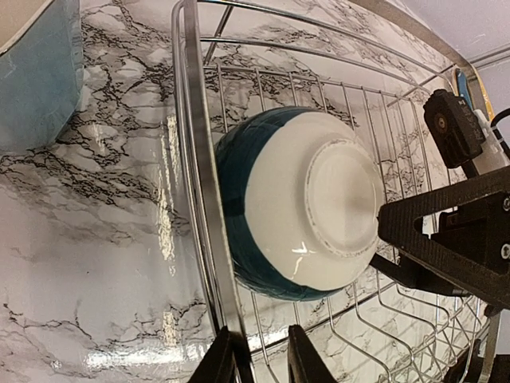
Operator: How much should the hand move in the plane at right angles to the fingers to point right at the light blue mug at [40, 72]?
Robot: Left: 0.079 m, then up: 0.099 m
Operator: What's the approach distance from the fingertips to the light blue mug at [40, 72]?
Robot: 0.016 m
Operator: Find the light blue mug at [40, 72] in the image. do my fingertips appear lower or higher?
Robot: Lower
